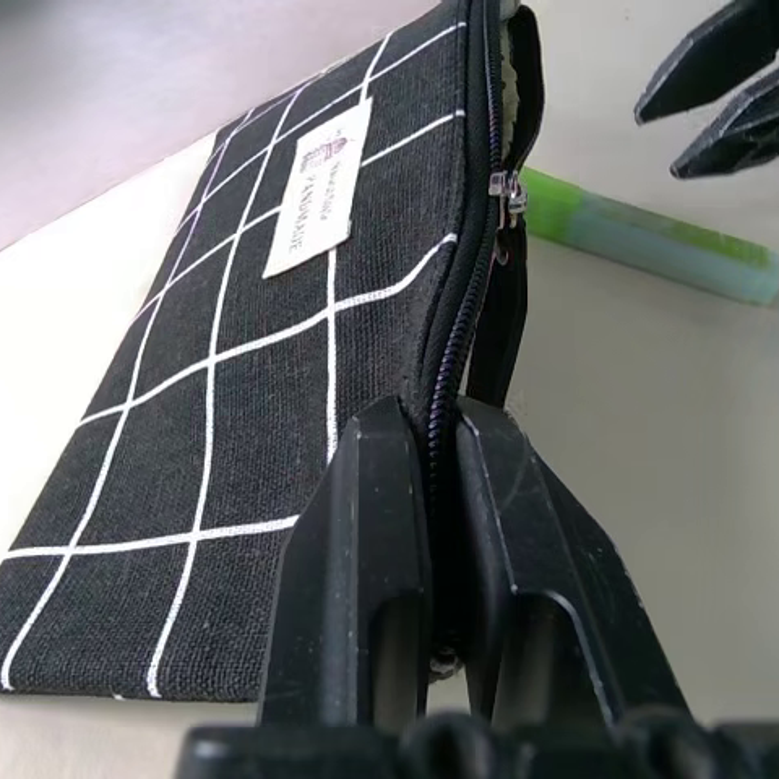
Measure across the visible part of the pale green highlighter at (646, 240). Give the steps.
Physical size ≈ 2.0 cm
Edge pixels: (637, 268), (655, 214)
Size in pixels = √((655 − 637)² + (268 − 214)²) = 57 px
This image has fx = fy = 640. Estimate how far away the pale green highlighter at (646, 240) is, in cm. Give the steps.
Distance = focal length × physical size ÷ size in pixels = 640 × 2.0 ÷ 57 = 22.5 cm
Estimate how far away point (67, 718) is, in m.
0.133
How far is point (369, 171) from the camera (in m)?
0.148
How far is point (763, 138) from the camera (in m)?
0.188
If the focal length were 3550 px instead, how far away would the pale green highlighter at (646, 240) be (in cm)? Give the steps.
Distance = focal length × physical size ÷ size in pixels = 3550 × 2.0 ÷ 57 = 124.6 cm
